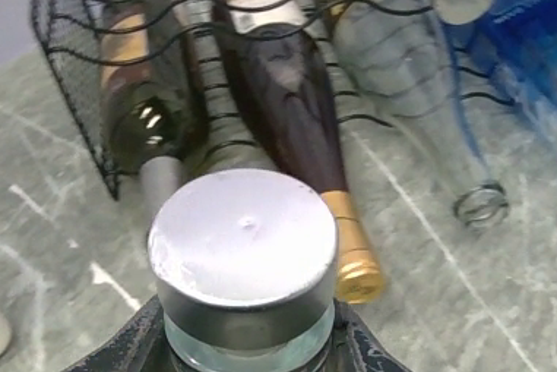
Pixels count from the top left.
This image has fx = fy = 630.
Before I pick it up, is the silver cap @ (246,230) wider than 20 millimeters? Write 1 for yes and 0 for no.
1
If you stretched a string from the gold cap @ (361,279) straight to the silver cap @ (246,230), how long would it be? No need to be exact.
about 225 millimeters
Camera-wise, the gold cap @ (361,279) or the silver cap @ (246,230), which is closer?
the silver cap
